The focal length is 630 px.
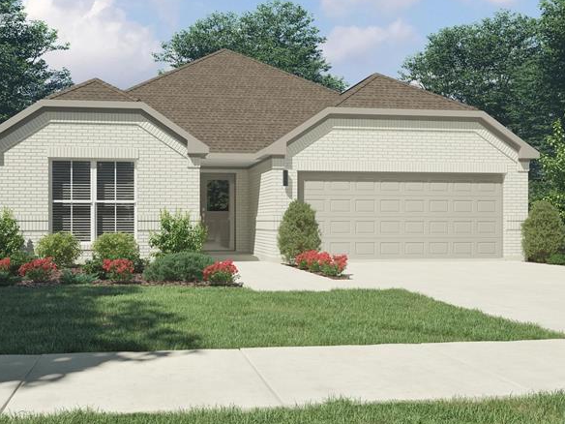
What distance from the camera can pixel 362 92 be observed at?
21.6 m

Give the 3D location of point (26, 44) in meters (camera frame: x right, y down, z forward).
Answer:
(-19.84, -13.03, 47.15)

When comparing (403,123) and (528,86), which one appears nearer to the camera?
(403,123)

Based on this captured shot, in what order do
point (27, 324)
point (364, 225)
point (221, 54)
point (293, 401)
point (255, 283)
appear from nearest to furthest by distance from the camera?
point (293, 401) < point (27, 324) < point (255, 283) < point (364, 225) < point (221, 54)

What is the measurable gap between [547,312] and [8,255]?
11983 mm

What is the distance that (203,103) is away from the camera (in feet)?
80.8

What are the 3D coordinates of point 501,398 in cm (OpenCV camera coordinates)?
(185, 158, 551)

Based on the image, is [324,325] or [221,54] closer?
[324,325]

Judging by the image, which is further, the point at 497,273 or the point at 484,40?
the point at 484,40

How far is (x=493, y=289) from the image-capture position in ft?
43.6

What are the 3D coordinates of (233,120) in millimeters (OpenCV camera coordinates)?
(-1895, -3508, 24006)

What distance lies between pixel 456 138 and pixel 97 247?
12.5 metres

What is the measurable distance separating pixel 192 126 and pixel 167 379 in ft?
59.7

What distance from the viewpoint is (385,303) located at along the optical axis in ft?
35.1

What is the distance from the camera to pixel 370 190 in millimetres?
21129

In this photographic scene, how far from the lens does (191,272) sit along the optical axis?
43.7ft

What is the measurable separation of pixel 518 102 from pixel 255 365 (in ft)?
165

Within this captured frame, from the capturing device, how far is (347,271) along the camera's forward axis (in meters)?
17.1

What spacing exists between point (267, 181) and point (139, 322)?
1289cm

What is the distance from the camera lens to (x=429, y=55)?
188 ft

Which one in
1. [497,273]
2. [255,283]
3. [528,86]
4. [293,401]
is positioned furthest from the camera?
[528,86]

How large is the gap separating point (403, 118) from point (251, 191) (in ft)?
20.1

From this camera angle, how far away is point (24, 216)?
55.8 feet
